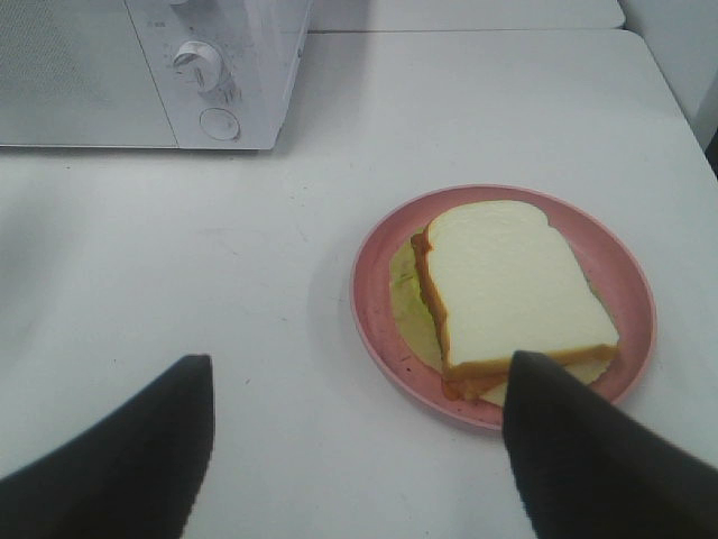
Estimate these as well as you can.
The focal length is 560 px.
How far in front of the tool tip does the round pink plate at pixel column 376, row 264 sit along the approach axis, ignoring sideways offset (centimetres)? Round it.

30 cm forward.

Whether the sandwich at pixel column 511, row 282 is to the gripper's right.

yes

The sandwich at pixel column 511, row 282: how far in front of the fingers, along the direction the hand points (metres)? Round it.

About 0.24 m along the axis.

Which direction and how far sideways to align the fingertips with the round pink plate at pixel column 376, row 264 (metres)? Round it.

About 0.02 m right, I think.

